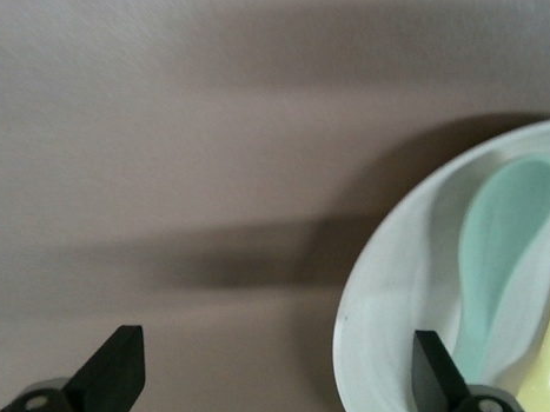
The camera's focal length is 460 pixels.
What sign is the plate near (402,290)'s horizontal offset from centre if leftward counts as positive, positive or negative? -> negative
Scanning this image right to left, as in Arabic, would you reach the plate near (402,290) before or after the centre? -> before
